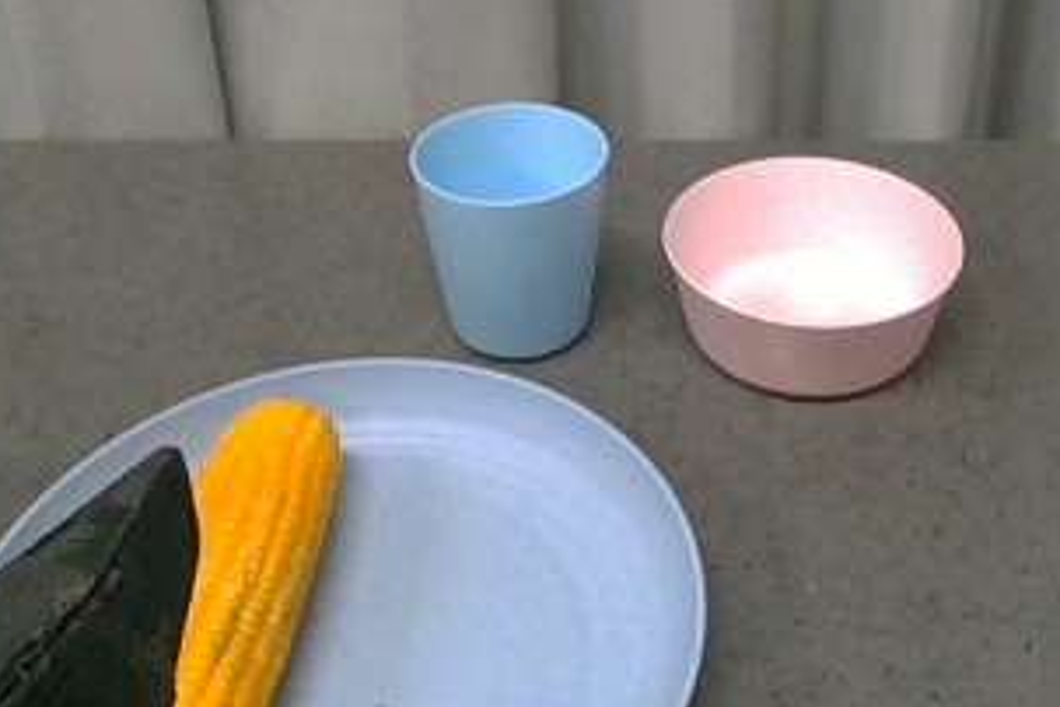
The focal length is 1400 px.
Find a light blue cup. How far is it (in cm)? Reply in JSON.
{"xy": [505, 173], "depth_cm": 57.9}
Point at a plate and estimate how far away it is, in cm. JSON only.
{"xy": [498, 652], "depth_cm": 42.8}
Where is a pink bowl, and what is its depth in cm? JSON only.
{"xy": [816, 267], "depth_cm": 60.5}
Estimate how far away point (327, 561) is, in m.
0.46
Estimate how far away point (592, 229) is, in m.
0.54
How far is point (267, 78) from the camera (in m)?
0.71
